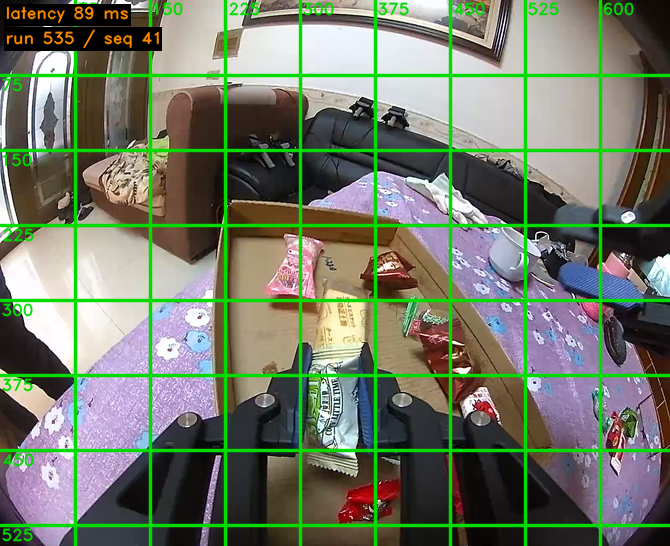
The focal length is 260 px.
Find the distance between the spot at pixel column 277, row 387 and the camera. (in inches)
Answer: 3.4 inches
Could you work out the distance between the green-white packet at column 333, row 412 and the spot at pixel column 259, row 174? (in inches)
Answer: 48.1 inches
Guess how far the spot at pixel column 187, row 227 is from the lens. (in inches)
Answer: 45.1 inches
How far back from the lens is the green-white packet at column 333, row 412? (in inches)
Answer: 3.6 inches
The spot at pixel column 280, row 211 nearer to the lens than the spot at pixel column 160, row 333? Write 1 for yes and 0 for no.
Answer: 0
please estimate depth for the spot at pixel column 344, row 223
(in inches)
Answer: 11.4 inches
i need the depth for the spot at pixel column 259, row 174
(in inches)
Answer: 44.0 inches
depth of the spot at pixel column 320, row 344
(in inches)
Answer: 6.7 inches
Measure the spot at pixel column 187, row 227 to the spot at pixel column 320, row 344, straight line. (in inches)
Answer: 49.8 inches
